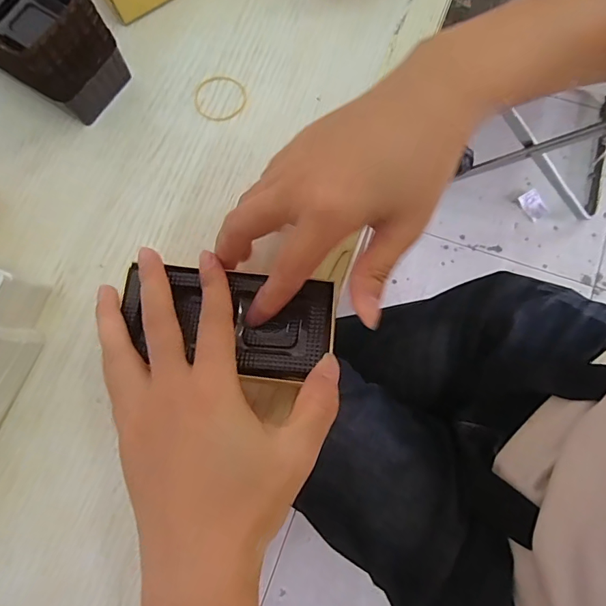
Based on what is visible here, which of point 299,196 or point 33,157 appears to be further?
point 33,157

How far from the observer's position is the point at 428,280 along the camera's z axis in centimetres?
101.1

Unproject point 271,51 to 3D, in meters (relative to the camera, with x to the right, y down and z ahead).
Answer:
(-0.021, -0.173, 0.299)

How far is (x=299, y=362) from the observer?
21.4cm

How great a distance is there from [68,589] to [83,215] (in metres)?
0.217

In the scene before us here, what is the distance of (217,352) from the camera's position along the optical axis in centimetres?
20.7

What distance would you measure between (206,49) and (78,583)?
34.1 centimetres

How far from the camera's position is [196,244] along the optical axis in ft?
0.890

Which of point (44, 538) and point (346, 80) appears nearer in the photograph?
point (44, 538)

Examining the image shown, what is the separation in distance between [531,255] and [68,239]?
0.985 meters

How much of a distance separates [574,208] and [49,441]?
3.572 ft

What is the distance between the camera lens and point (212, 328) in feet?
0.695

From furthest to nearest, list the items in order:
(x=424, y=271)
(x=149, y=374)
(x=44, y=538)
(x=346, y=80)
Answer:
(x=424, y=271) → (x=346, y=80) → (x=44, y=538) → (x=149, y=374)

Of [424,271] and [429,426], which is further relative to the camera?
[424,271]

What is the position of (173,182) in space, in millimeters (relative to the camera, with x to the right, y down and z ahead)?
(-84, -78, 281)

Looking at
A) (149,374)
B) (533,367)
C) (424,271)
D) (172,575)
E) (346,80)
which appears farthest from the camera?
(424,271)

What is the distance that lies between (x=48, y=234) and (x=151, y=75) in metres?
0.130

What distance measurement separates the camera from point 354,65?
0.289m

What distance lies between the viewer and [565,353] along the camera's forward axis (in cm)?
36.0

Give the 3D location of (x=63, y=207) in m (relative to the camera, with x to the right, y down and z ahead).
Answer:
(-0.157, -0.062, 0.283)

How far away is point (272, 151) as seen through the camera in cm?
28.3

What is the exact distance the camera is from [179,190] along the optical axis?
0.279m
